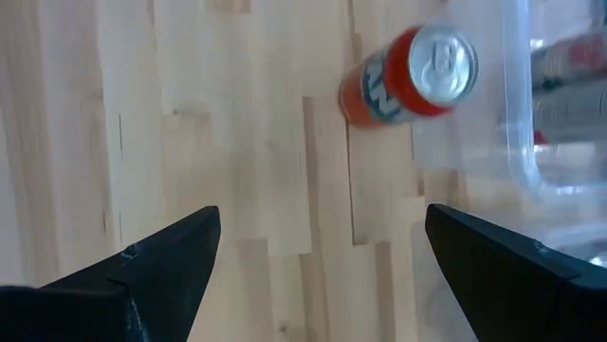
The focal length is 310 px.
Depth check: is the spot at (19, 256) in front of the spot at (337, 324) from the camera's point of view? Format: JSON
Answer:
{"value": true}
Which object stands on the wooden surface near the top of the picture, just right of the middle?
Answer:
It is a drink can.
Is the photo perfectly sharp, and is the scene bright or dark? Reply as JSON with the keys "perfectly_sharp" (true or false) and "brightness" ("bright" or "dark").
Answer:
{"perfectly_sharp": false, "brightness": "bright"}
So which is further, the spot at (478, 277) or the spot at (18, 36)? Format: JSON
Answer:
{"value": "spot at (18, 36)"}
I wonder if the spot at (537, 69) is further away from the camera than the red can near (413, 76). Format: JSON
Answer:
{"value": true}
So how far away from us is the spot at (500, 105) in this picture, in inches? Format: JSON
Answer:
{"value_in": 7.8}
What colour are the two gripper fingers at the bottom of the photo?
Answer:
Black
